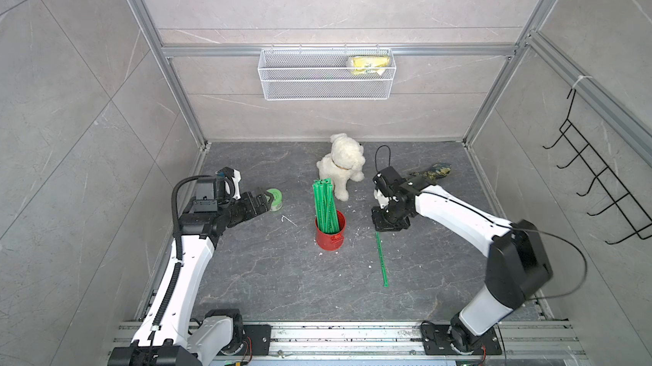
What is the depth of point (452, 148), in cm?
121.2
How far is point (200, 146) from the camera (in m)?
1.266
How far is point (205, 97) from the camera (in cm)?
110.1
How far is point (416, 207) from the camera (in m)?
0.622
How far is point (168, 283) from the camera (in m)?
0.454
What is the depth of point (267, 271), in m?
0.874
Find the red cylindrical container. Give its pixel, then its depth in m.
(329, 242), 0.853 m
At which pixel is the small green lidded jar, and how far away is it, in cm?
(277, 201), 99.1 cm
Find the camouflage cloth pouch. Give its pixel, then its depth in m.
(438, 171), 1.073 m
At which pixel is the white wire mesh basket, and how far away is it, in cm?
(364, 74), 90.9 cm
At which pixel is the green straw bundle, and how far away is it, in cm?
(328, 219), 86.3 cm
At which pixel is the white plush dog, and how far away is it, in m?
(344, 163), 0.945 m
